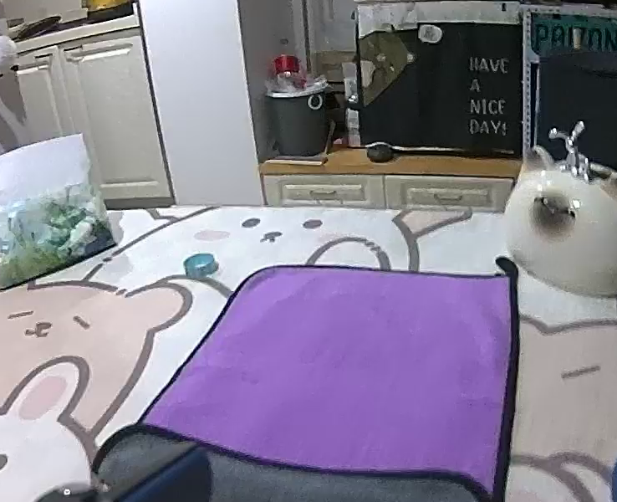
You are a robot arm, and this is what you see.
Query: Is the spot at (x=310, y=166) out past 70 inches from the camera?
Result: yep
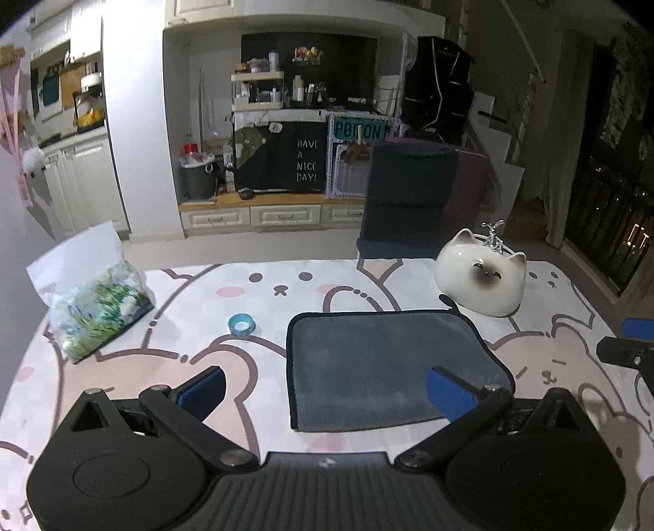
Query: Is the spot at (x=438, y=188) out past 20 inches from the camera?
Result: yep
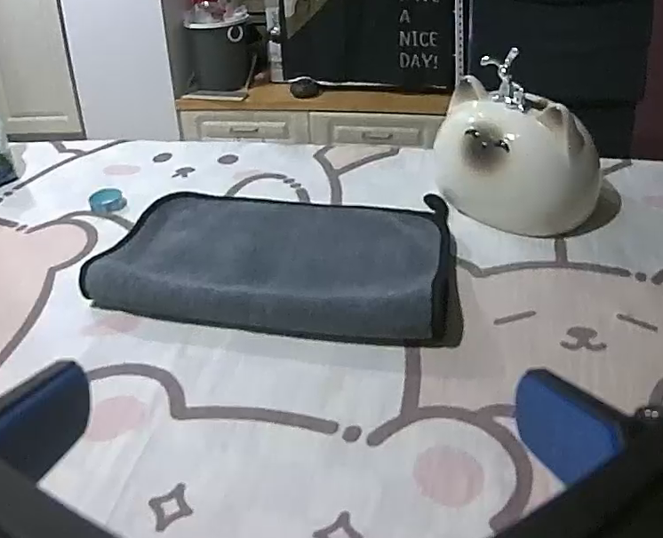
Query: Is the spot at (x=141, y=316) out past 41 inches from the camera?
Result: nope
